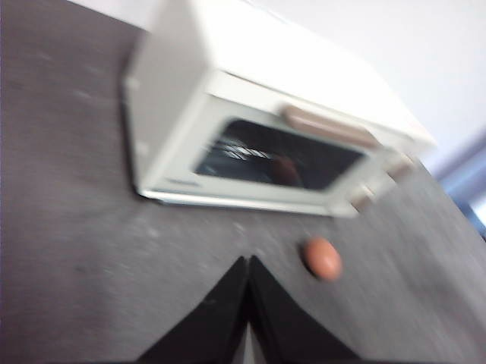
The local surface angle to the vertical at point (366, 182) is 1 deg.
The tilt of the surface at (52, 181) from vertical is 90 deg.
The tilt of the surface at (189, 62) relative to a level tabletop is 88 deg.
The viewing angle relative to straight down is 54 deg.
